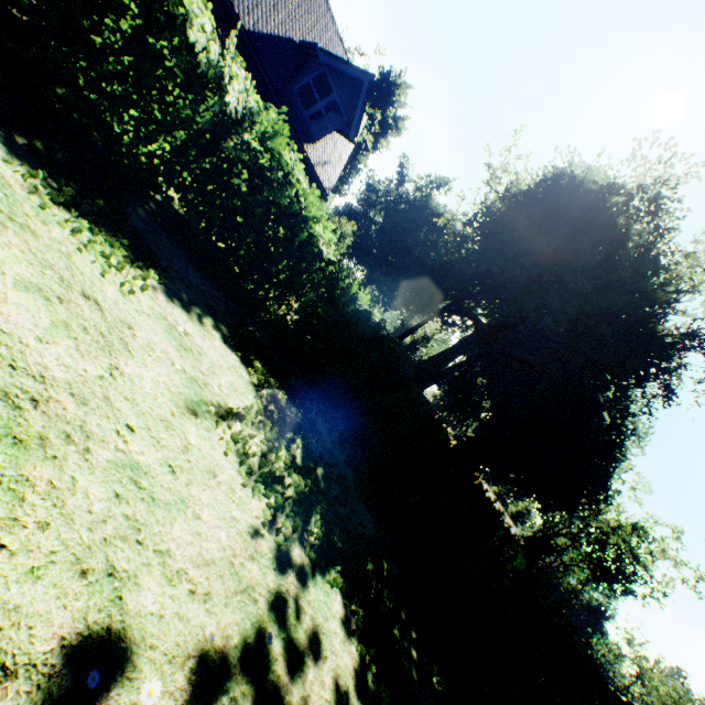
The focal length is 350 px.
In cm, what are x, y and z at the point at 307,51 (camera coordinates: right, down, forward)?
(-169, -1142, 1336)

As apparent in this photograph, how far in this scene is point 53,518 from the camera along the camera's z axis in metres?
1.82

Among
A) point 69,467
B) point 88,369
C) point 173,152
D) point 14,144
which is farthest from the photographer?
point 173,152

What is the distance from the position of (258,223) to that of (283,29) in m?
11.9

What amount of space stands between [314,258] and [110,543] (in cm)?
559

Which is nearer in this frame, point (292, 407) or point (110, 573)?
point (110, 573)

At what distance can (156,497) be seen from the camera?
247cm

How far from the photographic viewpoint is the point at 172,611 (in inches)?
82.7

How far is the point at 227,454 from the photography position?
3.54m

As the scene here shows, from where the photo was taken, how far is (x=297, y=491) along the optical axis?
14.9 feet

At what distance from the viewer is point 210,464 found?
128 inches

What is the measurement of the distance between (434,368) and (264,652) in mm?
39327

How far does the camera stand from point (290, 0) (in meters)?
13.3

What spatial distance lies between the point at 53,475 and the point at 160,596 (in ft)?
3.06

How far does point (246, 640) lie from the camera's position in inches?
98.0

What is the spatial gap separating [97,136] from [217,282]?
99.9 inches

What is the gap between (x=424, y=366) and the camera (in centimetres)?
4044

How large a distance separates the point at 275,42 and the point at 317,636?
1679 cm

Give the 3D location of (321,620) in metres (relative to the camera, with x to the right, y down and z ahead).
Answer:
(-0.31, 2.65, 3.48)

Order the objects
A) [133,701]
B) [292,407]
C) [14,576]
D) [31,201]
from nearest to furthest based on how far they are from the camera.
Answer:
[14,576]
[133,701]
[31,201]
[292,407]

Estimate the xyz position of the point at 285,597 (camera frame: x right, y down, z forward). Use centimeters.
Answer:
(-60, 220, 317)

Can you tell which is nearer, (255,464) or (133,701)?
(133,701)

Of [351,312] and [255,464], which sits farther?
[351,312]
